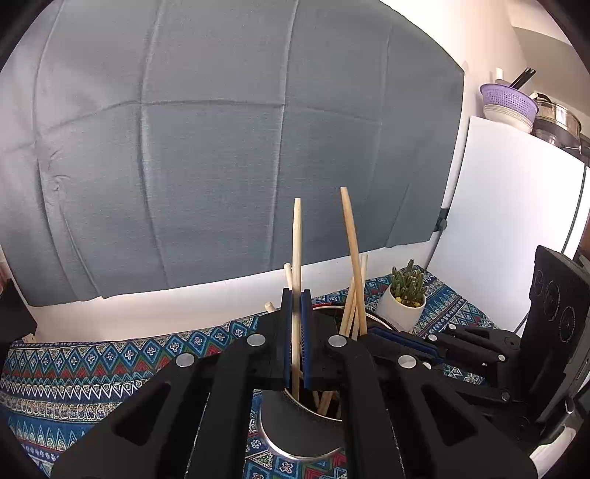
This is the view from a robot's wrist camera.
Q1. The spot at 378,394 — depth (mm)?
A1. 51

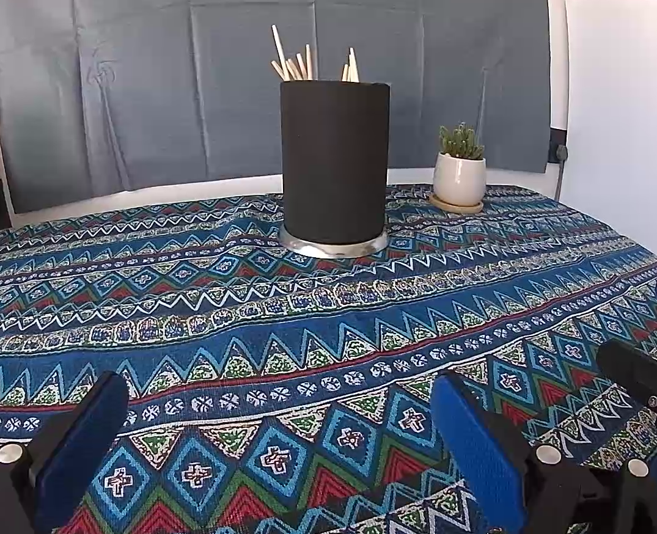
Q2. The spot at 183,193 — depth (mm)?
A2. 605

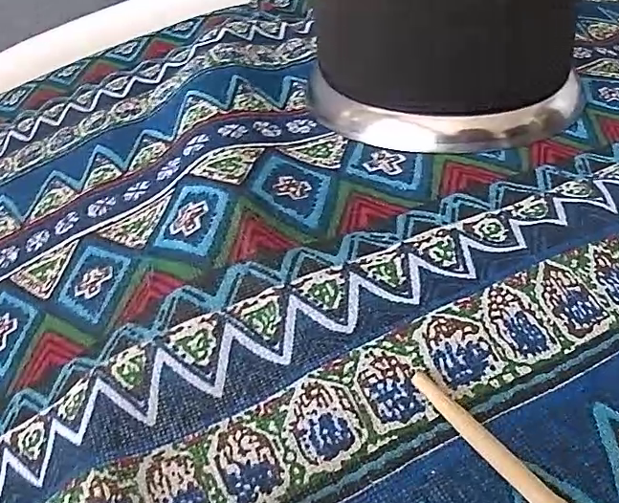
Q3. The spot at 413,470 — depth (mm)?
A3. 119

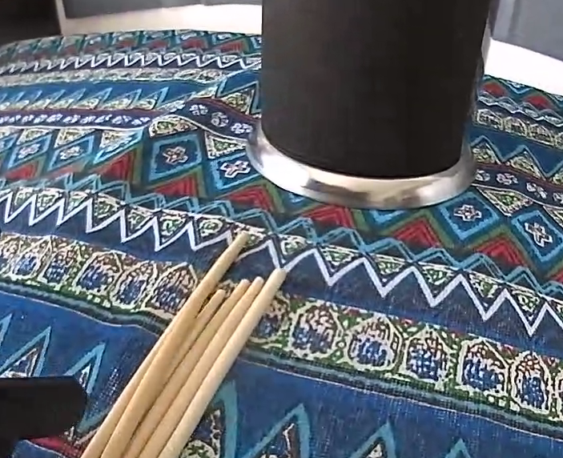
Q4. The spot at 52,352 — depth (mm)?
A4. 156

